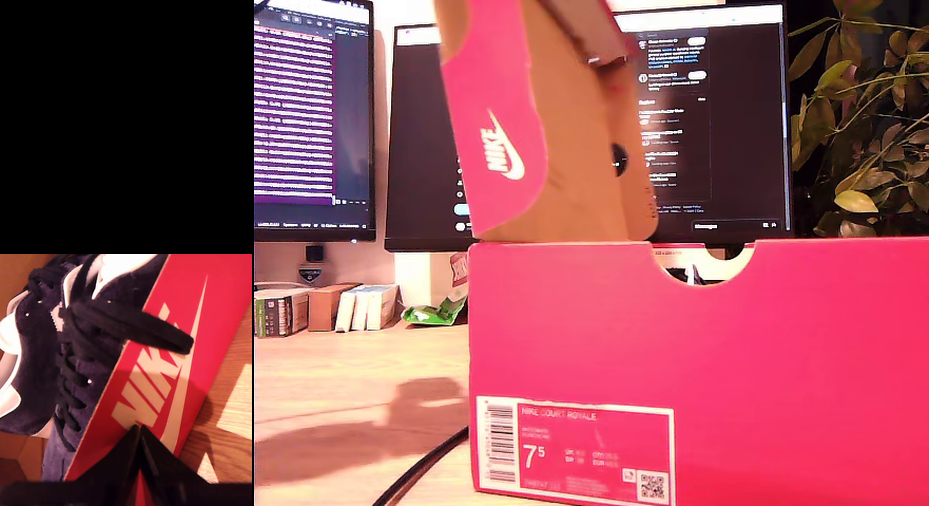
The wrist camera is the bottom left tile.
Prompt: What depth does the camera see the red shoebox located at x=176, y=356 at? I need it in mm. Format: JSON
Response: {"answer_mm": 134}

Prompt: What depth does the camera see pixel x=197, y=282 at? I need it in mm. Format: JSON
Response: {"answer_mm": 129}

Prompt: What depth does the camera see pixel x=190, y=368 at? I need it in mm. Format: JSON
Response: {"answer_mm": 146}

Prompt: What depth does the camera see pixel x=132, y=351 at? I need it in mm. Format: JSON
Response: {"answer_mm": 114}

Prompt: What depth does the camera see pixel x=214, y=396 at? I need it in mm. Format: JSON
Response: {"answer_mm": 168}

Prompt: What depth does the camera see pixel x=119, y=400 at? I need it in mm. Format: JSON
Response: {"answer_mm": 116}

